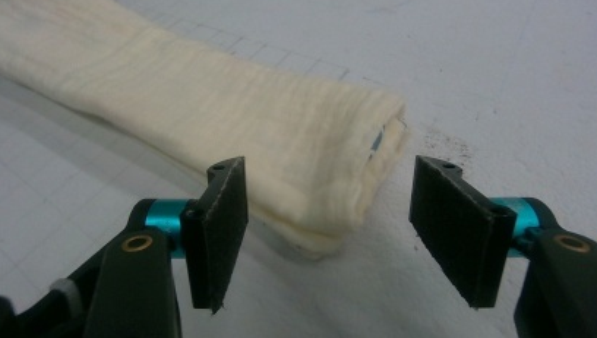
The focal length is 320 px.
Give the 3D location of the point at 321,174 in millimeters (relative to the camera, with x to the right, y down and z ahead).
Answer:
(7, 2, 99)

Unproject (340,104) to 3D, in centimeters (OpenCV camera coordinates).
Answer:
(1.6, -2.4, 12.0)

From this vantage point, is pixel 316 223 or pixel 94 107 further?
pixel 94 107

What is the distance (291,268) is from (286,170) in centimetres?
3.6

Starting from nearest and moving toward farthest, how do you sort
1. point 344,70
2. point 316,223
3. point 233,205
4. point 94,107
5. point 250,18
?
point 233,205 → point 316,223 → point 94,107 → point 344,70 → point 250,18

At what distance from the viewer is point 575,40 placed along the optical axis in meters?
0.176

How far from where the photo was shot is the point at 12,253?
0.127 m

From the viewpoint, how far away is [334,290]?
0.354 ft

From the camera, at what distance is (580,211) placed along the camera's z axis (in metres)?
0.117

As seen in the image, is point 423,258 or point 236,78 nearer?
point 423,258

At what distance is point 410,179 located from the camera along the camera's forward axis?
132 mm

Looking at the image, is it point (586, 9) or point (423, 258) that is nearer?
point (423, 258)

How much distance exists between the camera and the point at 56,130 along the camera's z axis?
169 mm

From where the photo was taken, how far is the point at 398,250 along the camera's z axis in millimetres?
114

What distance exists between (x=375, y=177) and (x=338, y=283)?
0.129 ft

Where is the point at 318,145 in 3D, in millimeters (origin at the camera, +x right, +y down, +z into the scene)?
(7, -8, 110)

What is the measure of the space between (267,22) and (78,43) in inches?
4.50

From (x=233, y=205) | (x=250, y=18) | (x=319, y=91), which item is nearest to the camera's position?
(x=233, y=205)

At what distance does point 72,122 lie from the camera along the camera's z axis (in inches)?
6.79

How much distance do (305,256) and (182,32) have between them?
0.600 ft

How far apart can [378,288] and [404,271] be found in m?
0.011

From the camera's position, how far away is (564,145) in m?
0.135

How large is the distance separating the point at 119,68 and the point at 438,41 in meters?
0.181
